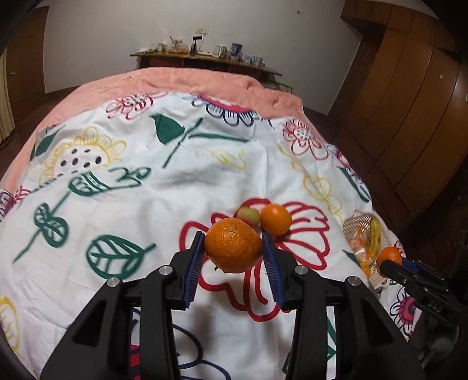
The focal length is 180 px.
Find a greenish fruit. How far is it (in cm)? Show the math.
Location: (248, 214)
Edges: (239, 208), (260, 221)
Apparent size = sqrt((260 - 239)^2 + (221 - 208)^2) = 25 px
Real size: about 3.0 cm
Depth = focal length * real size / apparent size = 180 * 3.0 / 25 = 21.6 cm
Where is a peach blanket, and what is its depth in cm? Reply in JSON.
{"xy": [204, 84], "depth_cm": 74.5}
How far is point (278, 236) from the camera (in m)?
0.223
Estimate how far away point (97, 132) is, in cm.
36.8
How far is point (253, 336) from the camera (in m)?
0.124
